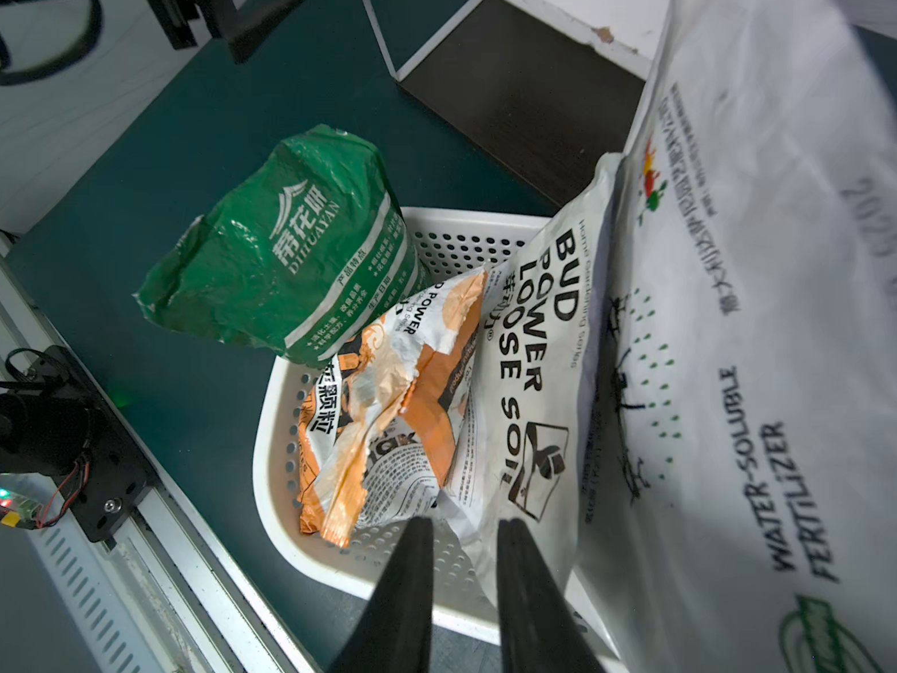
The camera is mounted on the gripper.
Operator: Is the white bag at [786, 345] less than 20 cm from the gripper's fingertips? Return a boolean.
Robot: true
